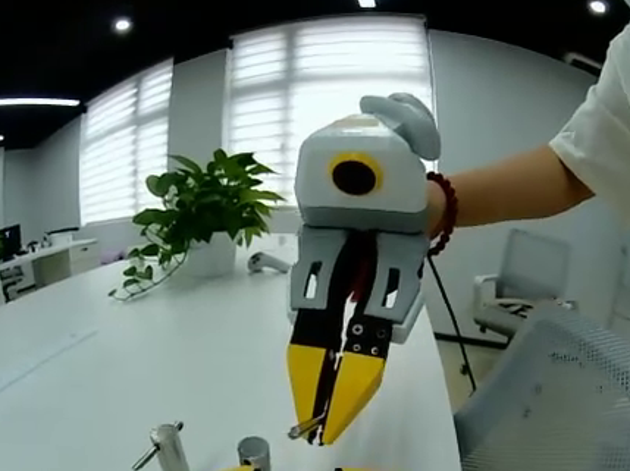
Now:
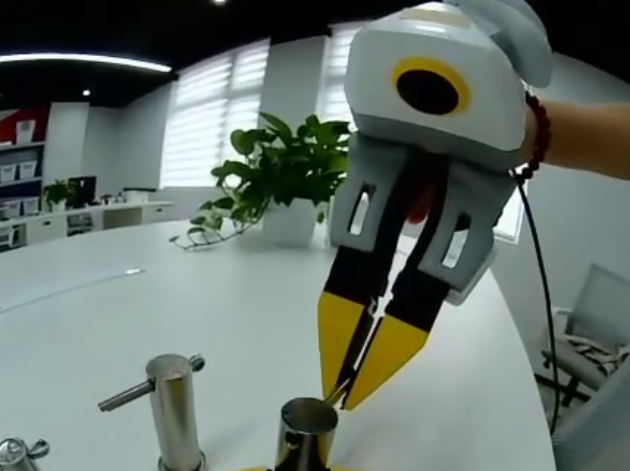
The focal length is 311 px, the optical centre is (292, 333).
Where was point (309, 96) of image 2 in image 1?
[215, 111]
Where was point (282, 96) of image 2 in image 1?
[189, 114]
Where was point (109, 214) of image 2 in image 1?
[38, 262]
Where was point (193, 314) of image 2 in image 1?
[151, 370]
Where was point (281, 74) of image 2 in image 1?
[186, 93]
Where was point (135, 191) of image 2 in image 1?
[59, 233]
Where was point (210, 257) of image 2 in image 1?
[148, 304]
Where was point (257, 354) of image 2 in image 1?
[210, 396]
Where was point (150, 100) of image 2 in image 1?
[61, 136]
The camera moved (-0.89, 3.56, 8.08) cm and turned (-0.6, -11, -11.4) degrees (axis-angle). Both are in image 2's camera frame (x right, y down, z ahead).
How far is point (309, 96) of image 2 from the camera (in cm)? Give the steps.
In image 1: (215, 111)
Lens distortion: too large to triangulate
Depth ≈ 215.0 cm
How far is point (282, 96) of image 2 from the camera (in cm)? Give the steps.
In image 1: (189, 114)
Lens distortion: too large to triangulate
Depth ≈ 227.9 cm
